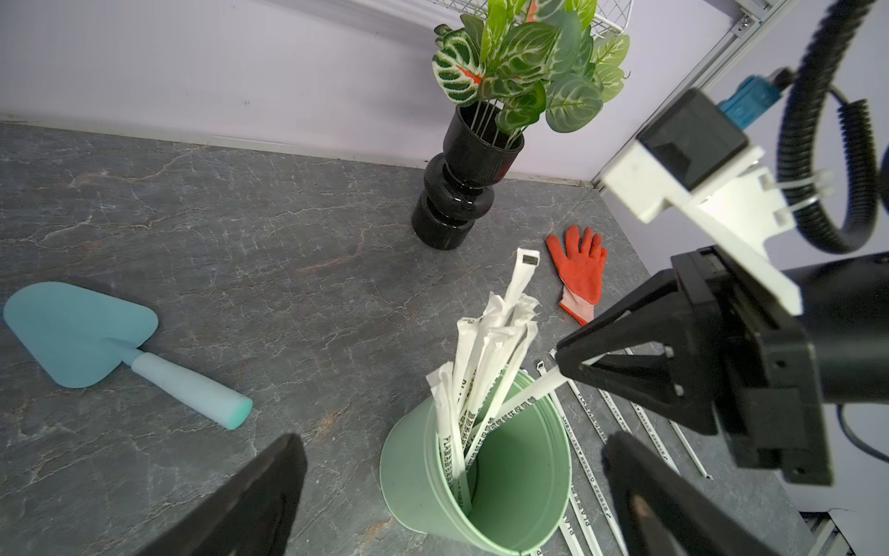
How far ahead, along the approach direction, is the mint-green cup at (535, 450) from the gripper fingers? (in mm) 96 mm
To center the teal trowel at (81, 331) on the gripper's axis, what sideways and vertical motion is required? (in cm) left 31.6 cm, down 7.4 cm
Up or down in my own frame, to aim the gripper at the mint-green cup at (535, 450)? down
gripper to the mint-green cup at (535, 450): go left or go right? right
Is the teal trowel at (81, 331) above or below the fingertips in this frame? above
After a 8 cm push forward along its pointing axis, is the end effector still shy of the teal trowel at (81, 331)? yes
